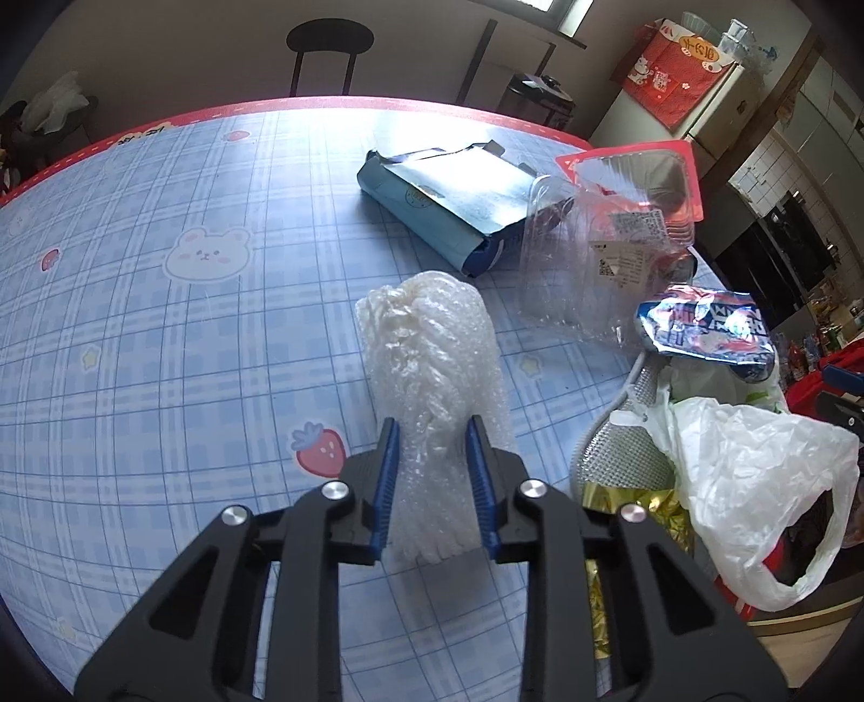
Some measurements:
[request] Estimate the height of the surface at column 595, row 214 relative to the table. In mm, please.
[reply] 53
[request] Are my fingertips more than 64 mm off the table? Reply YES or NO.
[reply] NO
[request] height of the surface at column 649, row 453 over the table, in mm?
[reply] 20
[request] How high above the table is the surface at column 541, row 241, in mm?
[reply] 32
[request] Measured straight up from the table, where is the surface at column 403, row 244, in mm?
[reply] 0
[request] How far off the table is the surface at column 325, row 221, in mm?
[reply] 0
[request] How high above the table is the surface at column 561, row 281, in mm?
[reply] 20
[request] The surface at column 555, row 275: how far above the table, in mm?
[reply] 22
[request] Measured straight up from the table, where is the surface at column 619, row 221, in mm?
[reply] 57
